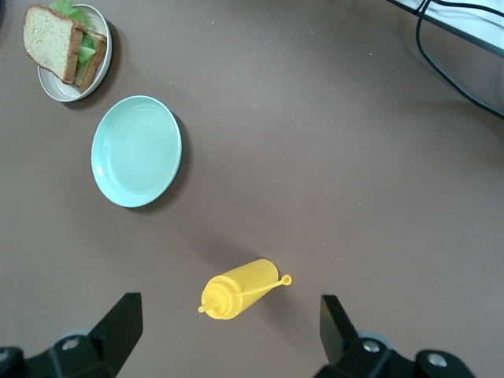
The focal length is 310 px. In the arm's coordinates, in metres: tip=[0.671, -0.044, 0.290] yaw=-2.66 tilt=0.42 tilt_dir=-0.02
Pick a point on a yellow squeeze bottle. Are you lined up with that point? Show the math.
Yellow squeeze bottle: pixel (231, 291)
Going straight down, the gripper lands at: (318, 246)
Error right in the picture ~ -0.069 m
Error up in the picture ~ -0.034 m
Picture right, in the arm's axes = (cos(yaw), sin(yaw)) = (cos(-2.66), sin(-2.66)) = (-0.886, -0.463)
Picture up, in the arm's axes = (-sin(yaw), cos(yaw)) = (0.463, -0.886)
Move = error right * picture right + error up * picture up = -0.069 * (-0.886, -0.463) + (-0.034) * (0.463, -0.886) = (0.045, 0.062) m
Target = tip + move = (0.671, -0.044) + (0.045, 0.062) = (0.716, 0.018) m
Length of the move = sqrt(0.045**2 + 0.062**2) = 0.077 m
Lined up (within 0.02 m)? 0.077 >= 0.02, so no
